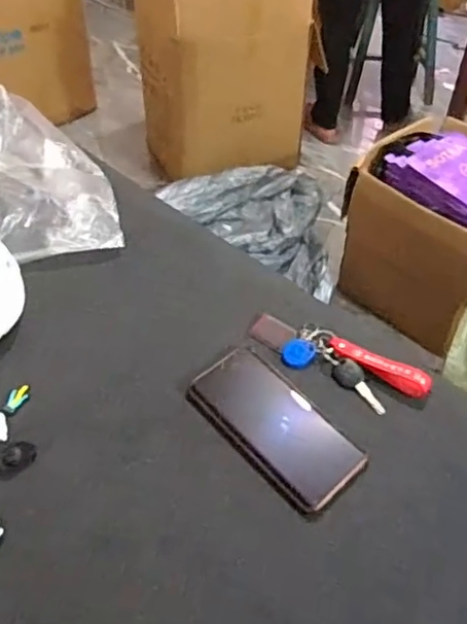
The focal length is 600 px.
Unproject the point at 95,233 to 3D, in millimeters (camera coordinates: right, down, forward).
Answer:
(-152, -89, 677)

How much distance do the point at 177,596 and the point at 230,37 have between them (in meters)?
1.50

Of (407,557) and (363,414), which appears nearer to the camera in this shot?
(407,557)

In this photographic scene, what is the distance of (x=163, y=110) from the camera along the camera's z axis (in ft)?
6.13

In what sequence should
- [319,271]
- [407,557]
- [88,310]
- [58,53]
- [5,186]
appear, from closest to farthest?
1. [407,557]
2. [88,310]
3. [5,186]
4. [319,271]
5. [58,53]

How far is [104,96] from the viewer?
97.83 inches

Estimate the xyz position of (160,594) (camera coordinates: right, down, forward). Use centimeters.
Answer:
(-5.1, 20.5, 46.7)

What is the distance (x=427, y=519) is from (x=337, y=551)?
0.259ft

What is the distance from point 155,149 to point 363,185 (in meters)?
0.92

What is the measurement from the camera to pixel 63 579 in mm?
469

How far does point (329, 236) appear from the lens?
182.9 cm

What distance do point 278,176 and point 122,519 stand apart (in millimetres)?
1608

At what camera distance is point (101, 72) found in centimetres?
255.6

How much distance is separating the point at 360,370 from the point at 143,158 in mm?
1935

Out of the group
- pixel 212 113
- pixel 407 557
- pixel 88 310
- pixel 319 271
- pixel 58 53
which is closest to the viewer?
pixel 407 557

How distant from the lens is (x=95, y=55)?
103.00 inches

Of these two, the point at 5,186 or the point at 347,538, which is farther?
the point at 5,186

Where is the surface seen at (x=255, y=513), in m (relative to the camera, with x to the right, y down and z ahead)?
(0.019, 0.159, 0.493)

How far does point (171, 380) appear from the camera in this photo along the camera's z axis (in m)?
0.57

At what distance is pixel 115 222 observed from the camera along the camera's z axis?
679 millimetres

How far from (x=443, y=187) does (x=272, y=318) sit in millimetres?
891

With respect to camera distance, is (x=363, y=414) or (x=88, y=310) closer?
(x=363, y=414)

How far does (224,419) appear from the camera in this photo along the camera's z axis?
54.1 cm
